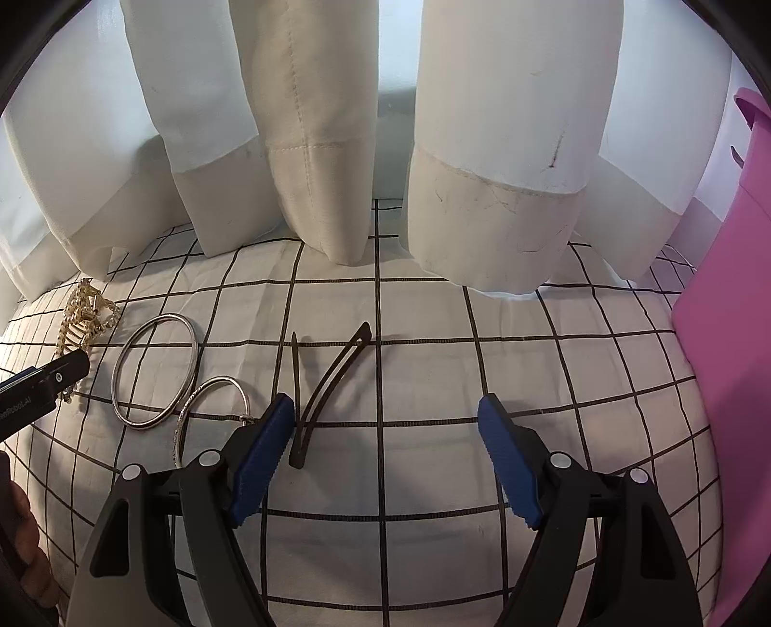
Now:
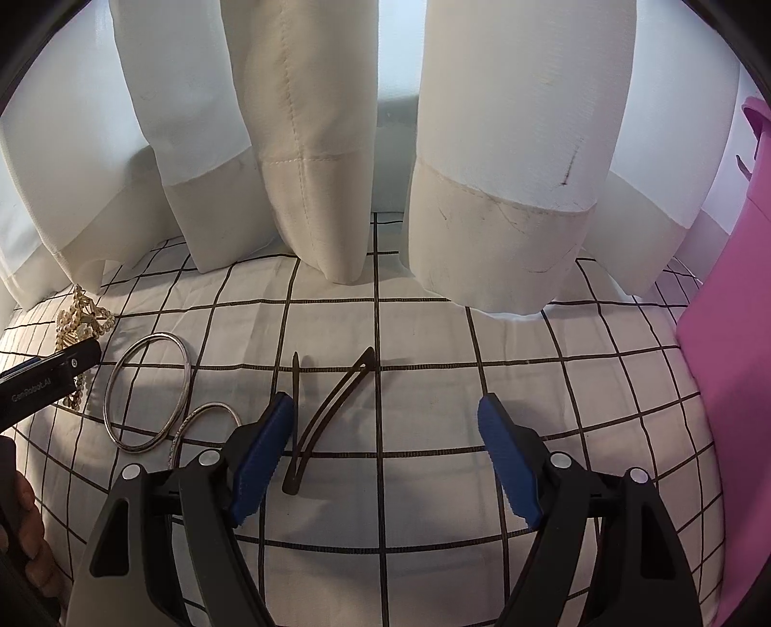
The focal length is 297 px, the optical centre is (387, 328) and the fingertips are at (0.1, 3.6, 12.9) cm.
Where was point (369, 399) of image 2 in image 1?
[370, 371]
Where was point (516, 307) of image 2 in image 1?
[511, 287]
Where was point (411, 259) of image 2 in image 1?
[410, 242]
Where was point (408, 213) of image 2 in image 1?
[407, 198]
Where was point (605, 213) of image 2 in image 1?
[599, 200]
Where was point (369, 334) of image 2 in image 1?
[370, 311]
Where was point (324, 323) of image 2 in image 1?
[327, 301]
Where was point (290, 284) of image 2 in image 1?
[294, 266]
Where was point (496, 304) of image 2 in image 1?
[491, 283]
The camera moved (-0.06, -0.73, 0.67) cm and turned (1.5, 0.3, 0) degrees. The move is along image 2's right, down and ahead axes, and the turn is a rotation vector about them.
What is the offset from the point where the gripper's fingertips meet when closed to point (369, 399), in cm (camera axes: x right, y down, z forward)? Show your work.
Same point in image 1: (370, 371)
Lens distortion: small
With the camera's turn undone = (370, 371) rotated by (-1.5, -0.3, 0) degrees = (368, 379)
Parallax in y = 379 - 399 = -20 px
Pixels from centre = 379 - 328 = 51 px
Depth = (focal length * move down - pixels from centre * move ahead) / parallax = (297 * (-0.73) - 51 * 0.67) / (-20) = (-216.81 - 34.17) / (-20) = -250.98 / (-20) = 12.5 cm
Right of the camera = (x - centre x) * depth / focal length = (369 - 387) * 12.5 / 297 = -0.8 cm
Down from the camera = (y - centre y) * depth / focal length = (399 - 328) * 12.5 / 297 = 3.0 cm
From the fingertips = (right, down, depth) - fingertips = (-0.8, 3.0, 12.5) - (0.1, 3.6, 12.9) = (-0.9, -0.6, -0.4) cm
Would closing now pinch that exact spot? yes
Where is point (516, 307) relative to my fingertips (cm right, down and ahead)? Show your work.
Same point in image 1: (511, 287)
Lens distortion: too large to triangulate
Depth by eye ~ 13.9 cm
Right of the camera ~ 6.5 cm
Down from the camera ~ -1.1 cm
From the fingertips = (right, down, depth) - fingertips = (6.5, -1.1, 13.9) - (0.1, 3.6, 12.9) = (6.4, -4.7, 1.0) cm
Would closing now pinch that exact spot? no
